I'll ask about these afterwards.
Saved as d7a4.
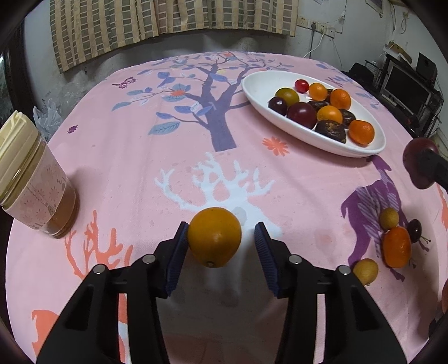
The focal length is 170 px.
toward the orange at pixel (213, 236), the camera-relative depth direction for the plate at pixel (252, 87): closer
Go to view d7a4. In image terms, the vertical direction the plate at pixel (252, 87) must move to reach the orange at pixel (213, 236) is down.
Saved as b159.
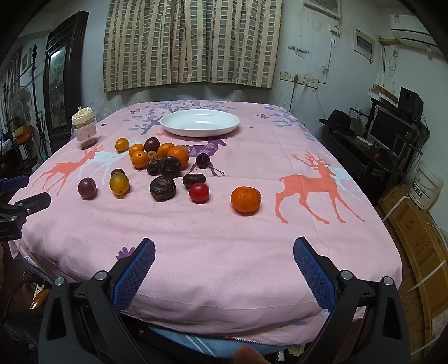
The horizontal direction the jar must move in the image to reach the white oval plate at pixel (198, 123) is right.
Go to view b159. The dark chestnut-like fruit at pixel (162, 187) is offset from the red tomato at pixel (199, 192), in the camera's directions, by 5.9 centimeters to the left, 0.8 centimeters up and 0.1 centimeters forward.
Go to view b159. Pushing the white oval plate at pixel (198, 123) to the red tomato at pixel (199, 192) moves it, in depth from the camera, closer
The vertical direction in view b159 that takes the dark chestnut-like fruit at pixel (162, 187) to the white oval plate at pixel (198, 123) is up.
